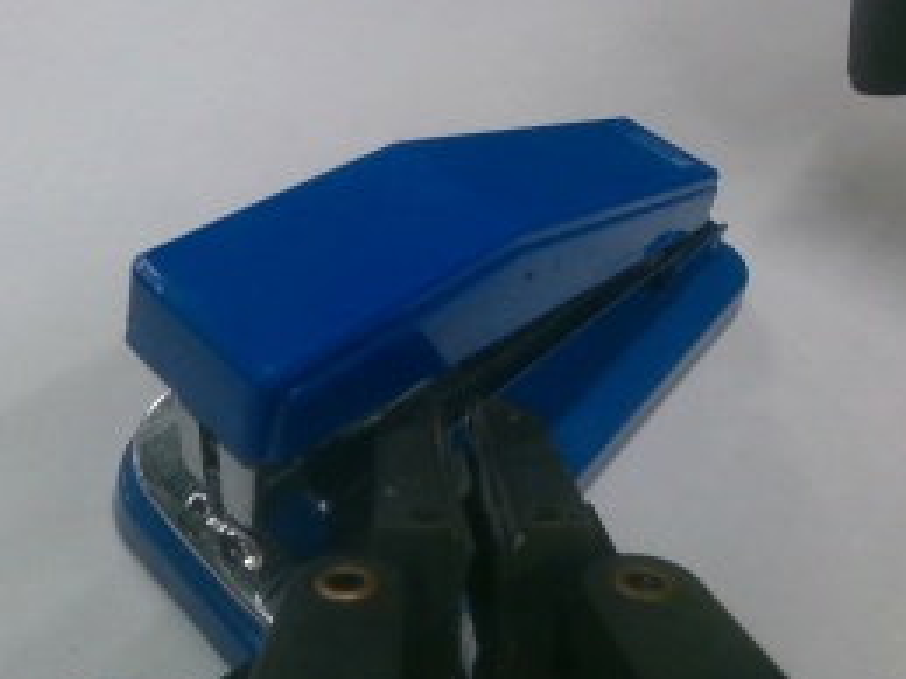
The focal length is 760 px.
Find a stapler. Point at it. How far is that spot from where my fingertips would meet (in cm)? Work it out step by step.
Where the fingertips would meet: at (442, 467), depth ≈ 11.4 cm
Stapler: at (505, 264), depth ≈ 8.0 cm
Forward = object depth − fingertip depth = 8.0 − 11.4 = -3.4 cm
Right of the fingertips ≈ 0.4 cm
Down from the fingertips ≈ -2.4 cm
Total distance = √(forward² + right² + down²) = √((-3.4)² + 0.4² + (-2.4)²) = 4.2 cm
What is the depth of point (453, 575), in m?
0.07
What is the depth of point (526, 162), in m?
0.10
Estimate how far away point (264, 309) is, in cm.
7.7
